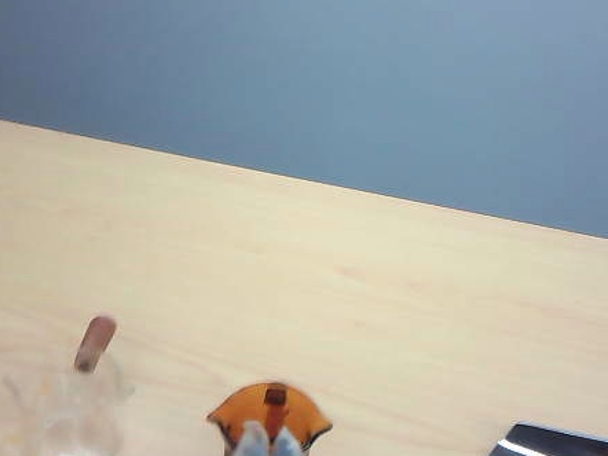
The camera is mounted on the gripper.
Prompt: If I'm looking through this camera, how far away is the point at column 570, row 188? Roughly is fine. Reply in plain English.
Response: I'd say 1.8 m.

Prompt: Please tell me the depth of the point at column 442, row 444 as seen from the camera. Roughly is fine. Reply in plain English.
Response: Roughly 0.4 m from the viewpoint.

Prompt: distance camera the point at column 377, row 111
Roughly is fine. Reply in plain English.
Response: 1.7 m, roughly.

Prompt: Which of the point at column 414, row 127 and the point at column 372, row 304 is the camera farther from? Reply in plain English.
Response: The point at column 414, row 127 is the more distant one.

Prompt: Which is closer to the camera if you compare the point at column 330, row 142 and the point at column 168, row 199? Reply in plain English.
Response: The point at column 168, row 199 is nearer the lens.

